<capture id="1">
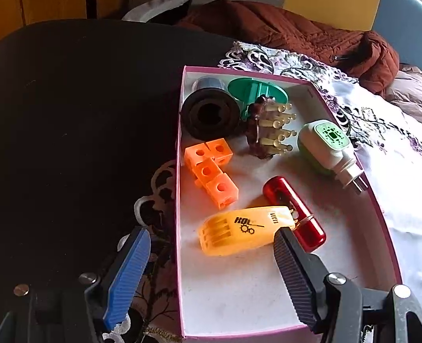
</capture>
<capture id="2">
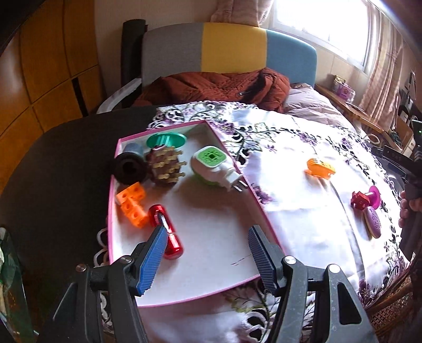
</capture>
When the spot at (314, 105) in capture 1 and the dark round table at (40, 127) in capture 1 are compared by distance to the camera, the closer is the dark round table at (40, 127) in capture 1.
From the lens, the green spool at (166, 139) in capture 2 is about 266 millimetres away.
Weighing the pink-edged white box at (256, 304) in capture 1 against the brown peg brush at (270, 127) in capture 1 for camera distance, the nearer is the pink-edged white box.
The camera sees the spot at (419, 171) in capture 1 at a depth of 298 millimetres.
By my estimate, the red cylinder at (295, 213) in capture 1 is 182 millimetres from the camera.
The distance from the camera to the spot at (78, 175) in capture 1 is 204 millimetres.
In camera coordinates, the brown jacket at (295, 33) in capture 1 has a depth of 629 millimetres.
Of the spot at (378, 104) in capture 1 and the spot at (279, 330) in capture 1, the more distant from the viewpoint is the spot at (378, 104) in capture 1.
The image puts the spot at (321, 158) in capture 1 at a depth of 219 millimetres.
